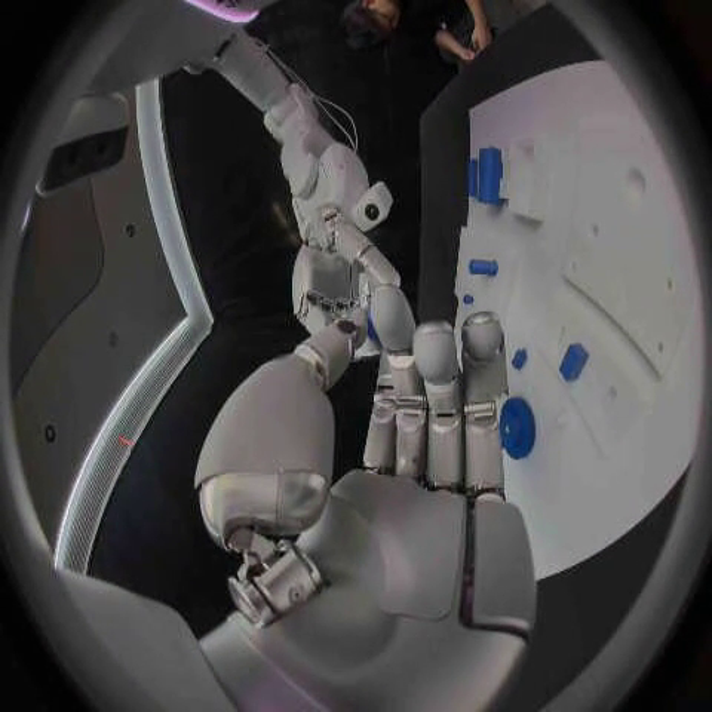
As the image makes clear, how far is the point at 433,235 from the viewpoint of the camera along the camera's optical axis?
1.853 ft

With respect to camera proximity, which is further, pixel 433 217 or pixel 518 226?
pixel 433 217

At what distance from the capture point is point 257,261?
3.709 feet

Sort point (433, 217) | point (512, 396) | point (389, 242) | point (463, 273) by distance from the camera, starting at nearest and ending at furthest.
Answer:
point (512, 396)
point (463, 273)
point (433, 217)
point (389, 242)

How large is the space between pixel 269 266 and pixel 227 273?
0.493m

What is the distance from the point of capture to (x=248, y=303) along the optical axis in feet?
4.551

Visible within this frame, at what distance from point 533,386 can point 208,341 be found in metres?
2.051

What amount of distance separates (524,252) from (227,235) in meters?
1.516

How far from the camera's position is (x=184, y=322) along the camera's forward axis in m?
1.445

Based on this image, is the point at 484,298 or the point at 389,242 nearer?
the point at 484,298

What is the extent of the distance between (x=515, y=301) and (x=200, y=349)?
2.053 metres

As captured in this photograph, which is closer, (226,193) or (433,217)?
(433,217)

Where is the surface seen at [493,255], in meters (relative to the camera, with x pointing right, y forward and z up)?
(0.193, 0.234, 0.115)

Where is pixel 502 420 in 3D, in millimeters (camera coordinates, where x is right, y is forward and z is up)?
(181, 209, -64)

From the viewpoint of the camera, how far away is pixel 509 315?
214 millimetres

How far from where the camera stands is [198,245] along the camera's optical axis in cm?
126.6

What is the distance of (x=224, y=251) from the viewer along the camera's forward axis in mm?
1184

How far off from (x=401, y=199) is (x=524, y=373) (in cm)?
75.0

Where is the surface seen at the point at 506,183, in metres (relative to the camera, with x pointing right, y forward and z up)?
(0.173, 0.161, 0.162)

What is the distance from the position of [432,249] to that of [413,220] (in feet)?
0.771

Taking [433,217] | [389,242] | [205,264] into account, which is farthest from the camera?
[205,264]

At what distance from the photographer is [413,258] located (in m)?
0.872

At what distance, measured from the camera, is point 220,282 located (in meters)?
1.386
